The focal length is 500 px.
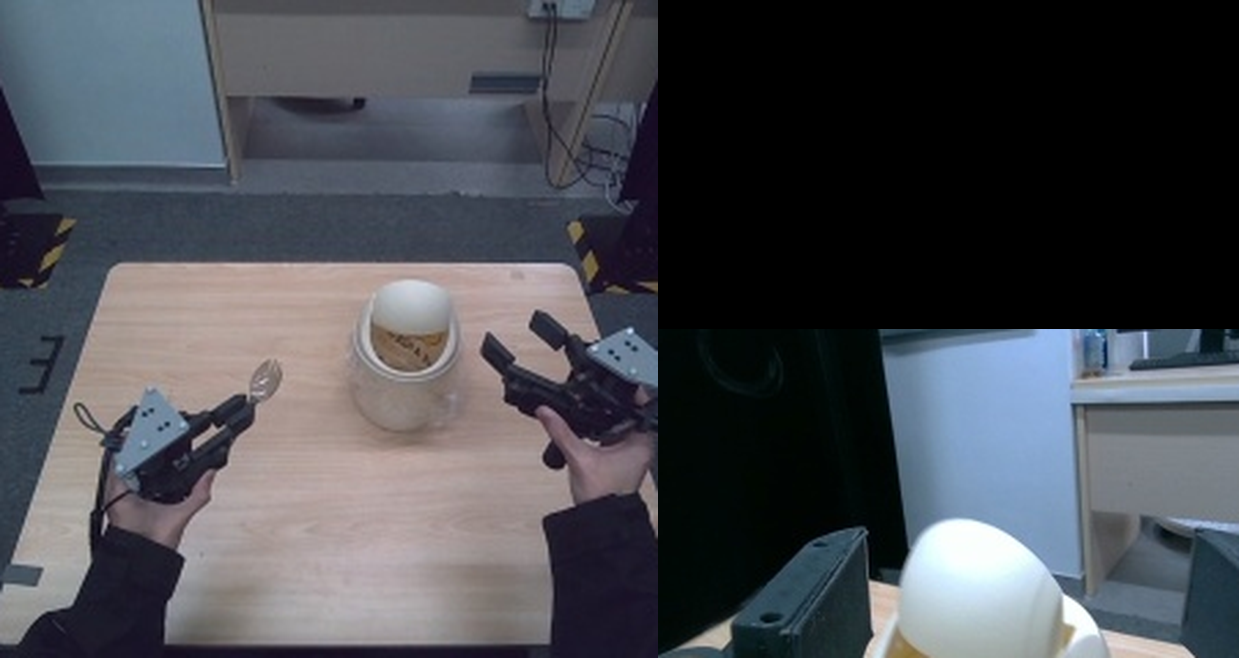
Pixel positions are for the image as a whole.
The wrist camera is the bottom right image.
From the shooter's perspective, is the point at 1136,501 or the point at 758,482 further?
the point at 758,482

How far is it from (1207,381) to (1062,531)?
2.105 ft

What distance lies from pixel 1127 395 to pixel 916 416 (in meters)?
0.786

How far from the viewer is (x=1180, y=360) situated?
1.512 metres

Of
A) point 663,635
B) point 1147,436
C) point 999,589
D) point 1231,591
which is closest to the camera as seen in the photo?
point 1231,591

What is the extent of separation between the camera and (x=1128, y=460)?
4.796 ft

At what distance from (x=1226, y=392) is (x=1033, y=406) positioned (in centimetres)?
55.3

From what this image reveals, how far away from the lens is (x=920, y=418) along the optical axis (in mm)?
1874

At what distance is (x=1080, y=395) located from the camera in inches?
57.98

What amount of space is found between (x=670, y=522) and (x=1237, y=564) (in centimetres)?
165.0

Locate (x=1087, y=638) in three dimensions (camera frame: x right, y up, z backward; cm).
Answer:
(6.4, -6.7, -22.3)

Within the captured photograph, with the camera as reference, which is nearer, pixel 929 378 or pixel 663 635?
pixel 663 635

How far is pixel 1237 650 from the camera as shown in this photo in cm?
8.1

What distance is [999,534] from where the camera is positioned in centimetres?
22.2

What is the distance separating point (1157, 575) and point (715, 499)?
1488 mm

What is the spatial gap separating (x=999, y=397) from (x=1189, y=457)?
0.614 meters

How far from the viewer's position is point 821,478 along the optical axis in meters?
1.792

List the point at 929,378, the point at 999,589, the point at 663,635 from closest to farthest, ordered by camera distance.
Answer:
1. the point at 999,589
2. the point at 663,635
3. the point at 929,378

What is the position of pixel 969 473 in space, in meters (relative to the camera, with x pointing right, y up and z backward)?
(0.079, 0.068, -1.816)

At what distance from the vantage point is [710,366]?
1514 mm

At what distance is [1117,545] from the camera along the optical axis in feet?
6.066

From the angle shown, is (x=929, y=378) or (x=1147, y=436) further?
(x=929, y=378)

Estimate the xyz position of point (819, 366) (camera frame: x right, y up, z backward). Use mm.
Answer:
(-395, 386, -1612)
